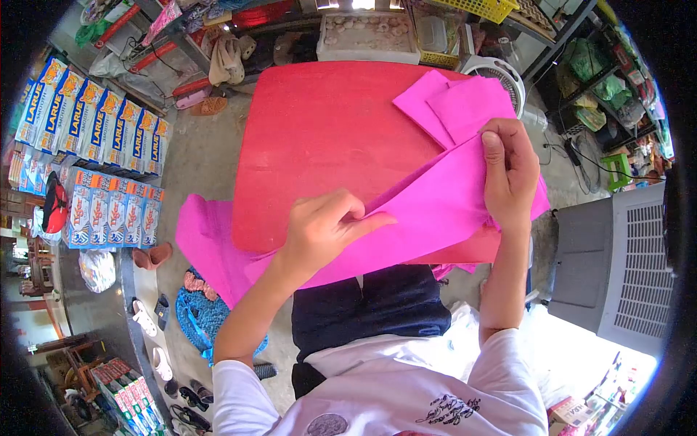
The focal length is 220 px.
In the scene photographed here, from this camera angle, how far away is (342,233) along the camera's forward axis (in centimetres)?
24.5

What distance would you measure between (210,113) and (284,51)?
1.663 feet

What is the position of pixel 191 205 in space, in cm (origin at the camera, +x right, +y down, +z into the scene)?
(-56.7, -5.2, 71.4)

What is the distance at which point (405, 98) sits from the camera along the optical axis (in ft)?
1.265

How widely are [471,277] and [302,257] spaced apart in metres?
0.854

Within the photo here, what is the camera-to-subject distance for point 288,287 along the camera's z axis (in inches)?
10.67

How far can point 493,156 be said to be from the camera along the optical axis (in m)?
0.174

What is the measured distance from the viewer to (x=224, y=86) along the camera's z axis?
939 mm

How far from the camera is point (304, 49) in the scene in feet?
2.449

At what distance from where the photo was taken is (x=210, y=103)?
3.087 feet

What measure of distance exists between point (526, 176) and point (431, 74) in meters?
0.343

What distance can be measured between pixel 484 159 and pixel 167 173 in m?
1.352

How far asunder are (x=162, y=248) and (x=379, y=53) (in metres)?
1.372

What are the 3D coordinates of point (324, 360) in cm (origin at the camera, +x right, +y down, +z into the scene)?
(-3.5, 31.6, 42.8)

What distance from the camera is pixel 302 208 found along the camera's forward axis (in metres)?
0.218

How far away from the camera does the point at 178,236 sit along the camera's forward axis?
25.77 inches

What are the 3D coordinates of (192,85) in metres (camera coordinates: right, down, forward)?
(-0.877, -0.788, 0.926)
